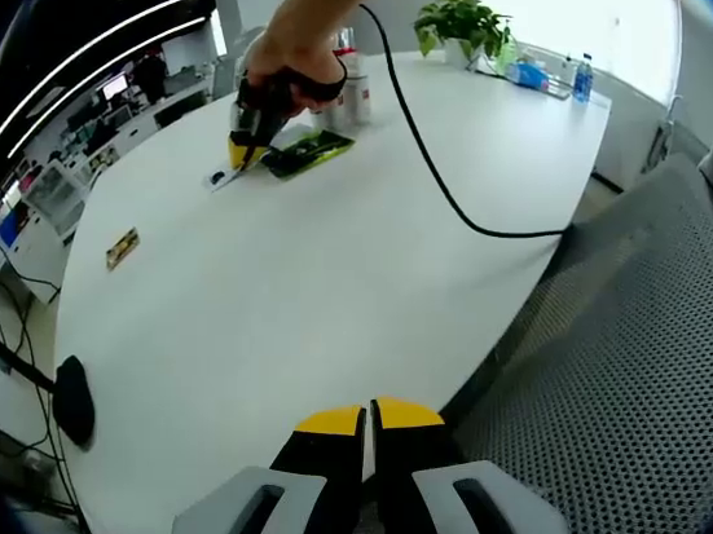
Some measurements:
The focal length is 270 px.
In this photo, of the spot at pixel <462, 224> and the spot at pixel <194, 128>, the more distant one is the spot at pixel <194, 128>.
Straight-line distance, the spot at pixel <343, 424> to the spot at pixel <189, 413>: 5.2 inches.
The distance between the camera and the spot at pixel <189, 413> comes out to 5.6 inches.
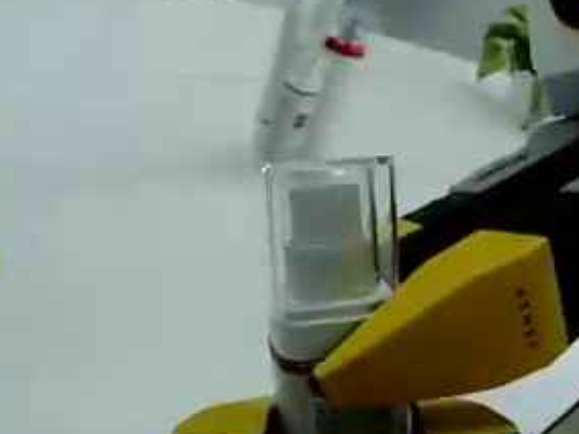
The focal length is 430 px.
In this photo, of the spot at pixel <408, 330> and the spot at pixel <7, 412>, the more distant one is the spot at pixel <7, 412>.
Straight-line distance, the spot at pixel <408, 330> to the spot at pixel <275, 31>: 36.2 inches.
The distance between the camera and the spot at pixel <88, 238> comes out to 11.0 inches.
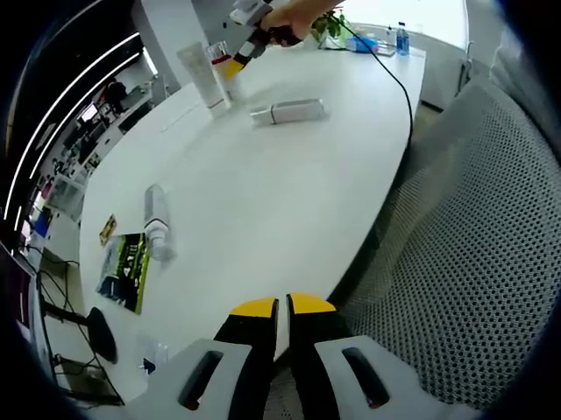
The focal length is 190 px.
In this photo, of the spot at pixel <259, 192> and the spot at pixel <180, 328>, the more distant one is the spot at pixel <259, 192>.
Straight-line distance, the spot at pixel <373, 172> to the spot at pixel <180, 328>: 10.6 inches.
The distance between the camera and the spot at pixel <300, 292> comes out to 5.6 inches.
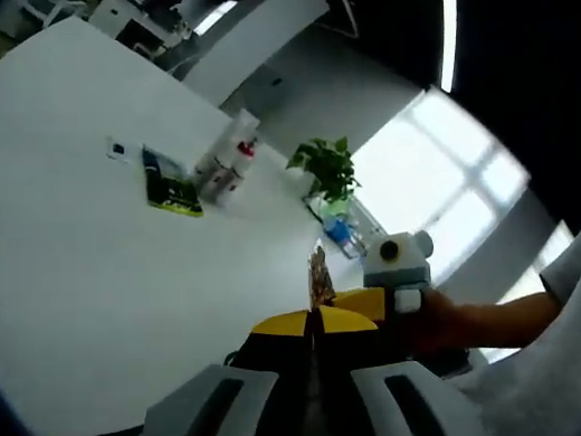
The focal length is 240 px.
In this photo, of the spot at pixel <193, 116> and the spot at pixel <330, 75>, the more distant one is the spot at pixel <330, 75>.
Straight-line distance, the spot at pixel <193, 301> to the spot at pixel <445, 51>: 92.3 inches.
The distance between the camera and the spot at pixel <193, 301> comes out to 10.5 inches.
